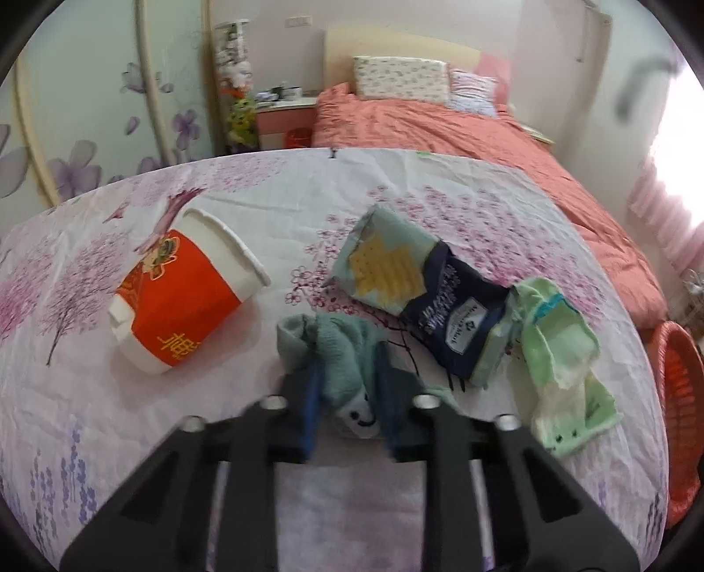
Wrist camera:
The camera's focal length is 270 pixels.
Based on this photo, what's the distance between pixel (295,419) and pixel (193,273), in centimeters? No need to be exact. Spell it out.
eight centimetres
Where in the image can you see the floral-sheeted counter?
(263,184)
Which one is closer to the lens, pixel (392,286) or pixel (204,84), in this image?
pixel (392,286)
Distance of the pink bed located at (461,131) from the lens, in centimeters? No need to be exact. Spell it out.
one hundred fourteen centimetres
